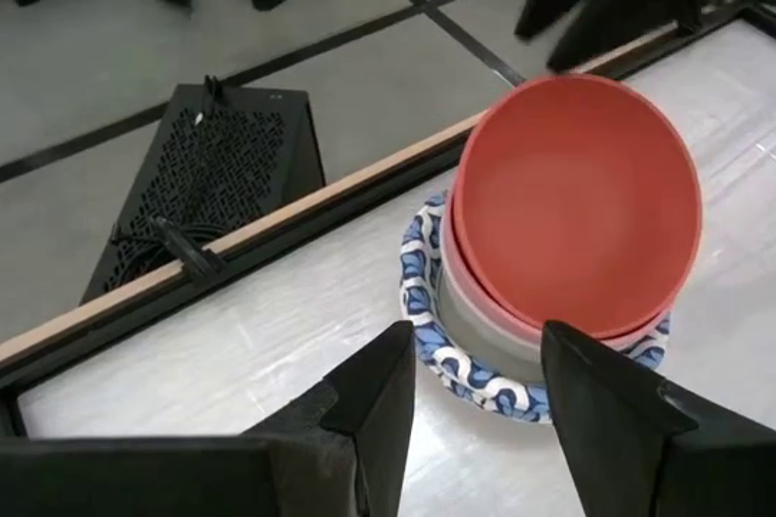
Relative to the end effector, the pink bowl seen at column 512, row 325 falls on the right.
The sideways correction needed to align the end effector with the red bowl seen at column 579, row 208 is 88 millimetres to the right.
Pointing the fingers straight at the blue-patterned scalloped bowl seen at column 509, row 397 calls for a shift of 32 millimetres to the right and 110 millimetres down.
To be level with the blue-patterned scalloped bowl seen at column 509, row 397, the gripper must still advance 129 millimetres.
